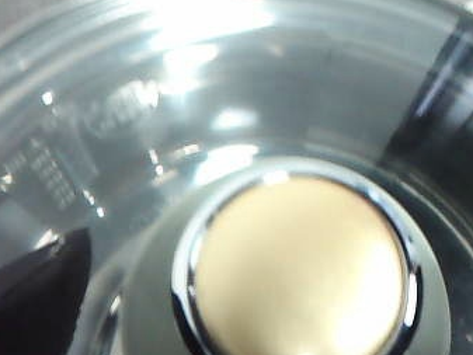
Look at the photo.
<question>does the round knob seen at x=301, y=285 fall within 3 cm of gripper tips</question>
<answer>yep</answer>
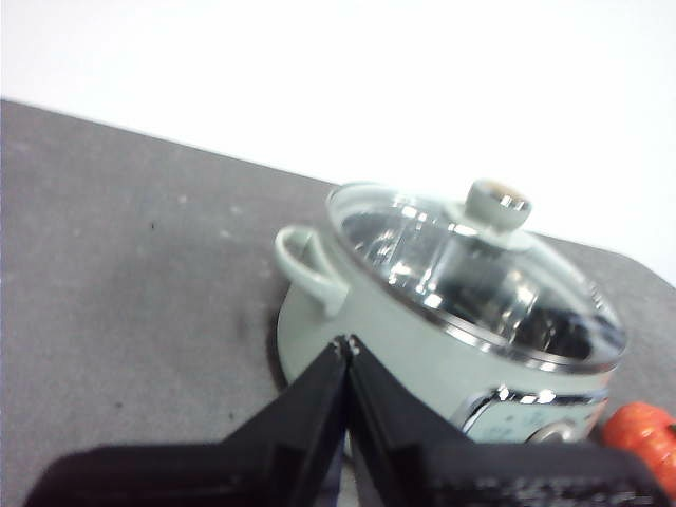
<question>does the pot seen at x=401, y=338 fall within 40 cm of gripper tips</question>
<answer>yep</answer>
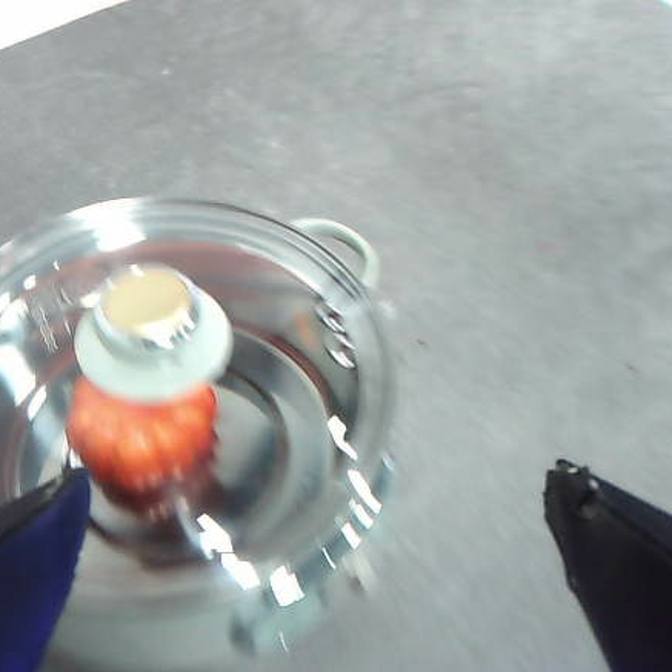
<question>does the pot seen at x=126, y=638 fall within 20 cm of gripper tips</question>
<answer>nope</answer>
